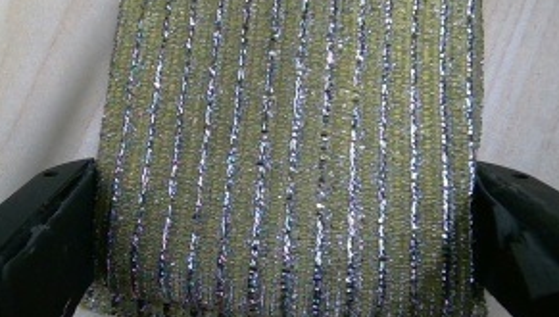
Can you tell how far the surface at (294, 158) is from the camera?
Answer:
3.4 inches
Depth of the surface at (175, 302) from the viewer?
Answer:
3.3 inches
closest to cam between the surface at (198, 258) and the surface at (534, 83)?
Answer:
The surface at (198, 258)
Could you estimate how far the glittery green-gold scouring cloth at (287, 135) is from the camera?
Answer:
3.4 inches
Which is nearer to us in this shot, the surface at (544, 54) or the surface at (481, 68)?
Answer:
The surface at (481, 68)
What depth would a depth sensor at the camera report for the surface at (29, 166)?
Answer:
4.1 inches
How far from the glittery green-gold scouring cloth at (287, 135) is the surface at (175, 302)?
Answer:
1.6 inches
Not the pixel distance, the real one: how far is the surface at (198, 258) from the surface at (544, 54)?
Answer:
4.0 inches
